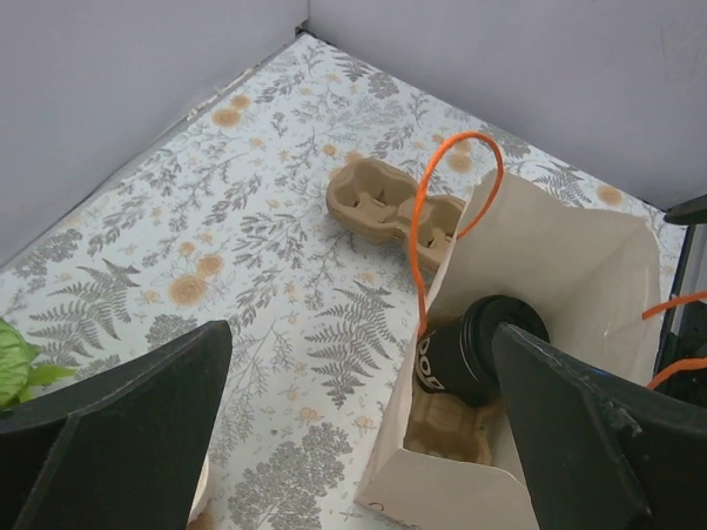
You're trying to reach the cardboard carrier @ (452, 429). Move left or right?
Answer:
right
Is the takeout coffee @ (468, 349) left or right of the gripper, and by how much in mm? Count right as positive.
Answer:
+87
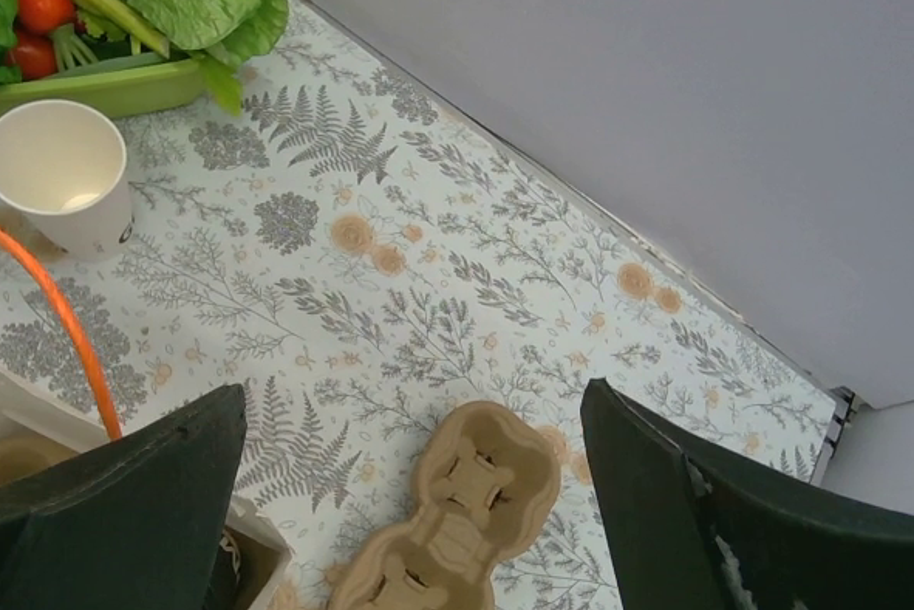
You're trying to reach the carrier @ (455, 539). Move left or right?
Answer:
right
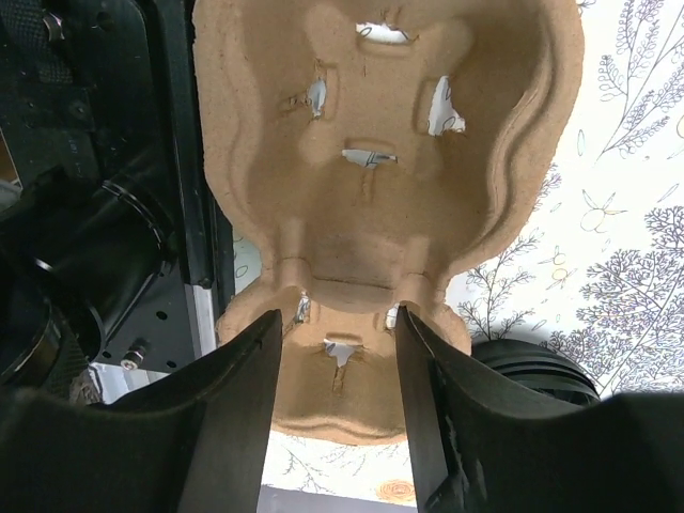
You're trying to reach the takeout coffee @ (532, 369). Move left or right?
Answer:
right
